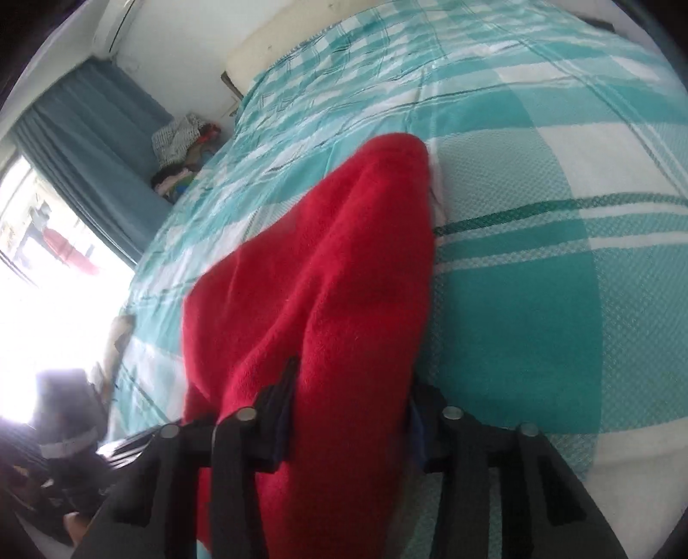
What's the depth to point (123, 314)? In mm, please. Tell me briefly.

Somewhere near 653 mm.

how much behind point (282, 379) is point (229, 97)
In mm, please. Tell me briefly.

Around 1247 mm deeper.

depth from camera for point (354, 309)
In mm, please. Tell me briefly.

Estimated at 90 mm.

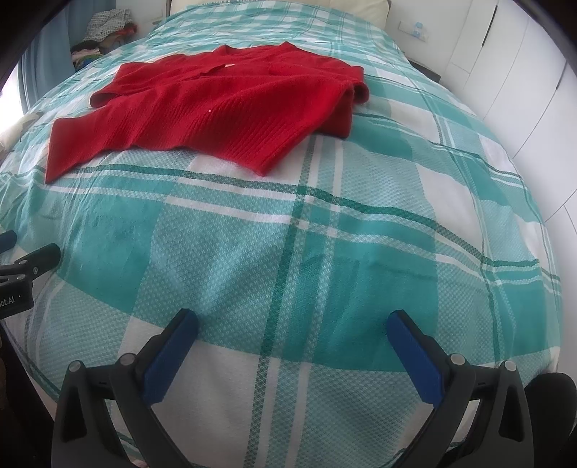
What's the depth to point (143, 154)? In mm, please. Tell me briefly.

Somewhere near 134 mm.

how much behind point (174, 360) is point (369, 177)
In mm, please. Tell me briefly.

Around 71 mm deeper.

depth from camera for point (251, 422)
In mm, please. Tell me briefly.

Estimated at 82 mm.

